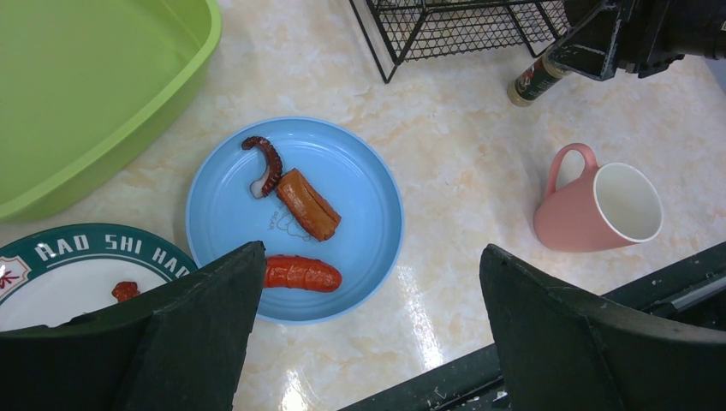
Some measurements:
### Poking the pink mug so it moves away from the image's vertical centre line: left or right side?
left

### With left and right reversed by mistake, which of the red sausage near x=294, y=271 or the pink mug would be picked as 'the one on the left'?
the pink mug

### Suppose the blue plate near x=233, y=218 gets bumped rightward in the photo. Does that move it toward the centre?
yes

